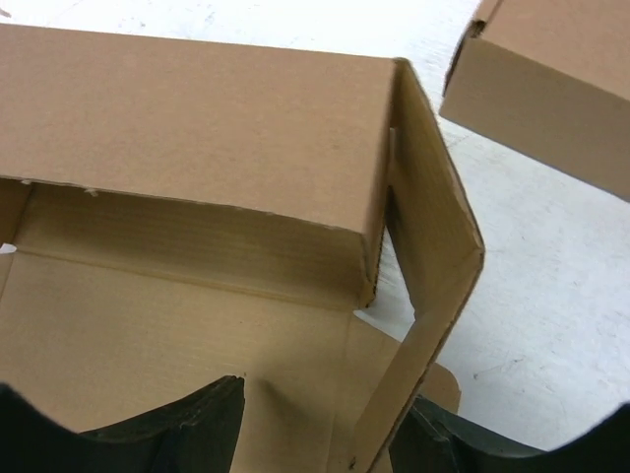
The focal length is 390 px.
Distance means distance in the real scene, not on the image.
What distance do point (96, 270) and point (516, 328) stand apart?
18.9 centimetres

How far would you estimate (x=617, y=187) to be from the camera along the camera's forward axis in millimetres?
160

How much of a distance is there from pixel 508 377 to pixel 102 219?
0.195m

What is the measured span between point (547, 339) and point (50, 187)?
0.242m

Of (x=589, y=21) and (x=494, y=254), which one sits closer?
(x=589, y=21)

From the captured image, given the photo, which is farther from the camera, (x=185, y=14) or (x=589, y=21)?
(x=185, y=14)

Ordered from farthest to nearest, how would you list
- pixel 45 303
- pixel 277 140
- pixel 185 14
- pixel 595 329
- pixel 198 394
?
pixel 185 14 > pixel 45 303 > pixel 595 329 > pixel 198 394 > pixel 277 140

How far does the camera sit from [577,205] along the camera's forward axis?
16.4 cm

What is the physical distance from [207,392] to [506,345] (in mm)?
118

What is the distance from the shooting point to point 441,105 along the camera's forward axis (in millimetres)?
176

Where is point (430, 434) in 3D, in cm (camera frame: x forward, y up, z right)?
(9.0, -4.7, 2.8)

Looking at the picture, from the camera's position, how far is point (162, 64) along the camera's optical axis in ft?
0.345

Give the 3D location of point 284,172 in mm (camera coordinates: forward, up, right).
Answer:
(83, 13, -6)

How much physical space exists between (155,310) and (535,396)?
0.165 metres

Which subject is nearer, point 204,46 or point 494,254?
point 204,46

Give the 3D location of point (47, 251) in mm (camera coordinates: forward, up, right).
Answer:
(188, -8, -130)

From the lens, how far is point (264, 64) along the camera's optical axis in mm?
99

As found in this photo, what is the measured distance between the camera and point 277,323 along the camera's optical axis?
169 millimetres

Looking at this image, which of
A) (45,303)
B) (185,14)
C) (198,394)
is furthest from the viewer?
(185,14)

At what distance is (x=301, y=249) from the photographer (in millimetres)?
173

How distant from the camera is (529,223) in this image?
0.165 m

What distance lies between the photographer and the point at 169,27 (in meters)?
0.207

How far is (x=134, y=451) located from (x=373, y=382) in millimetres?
114
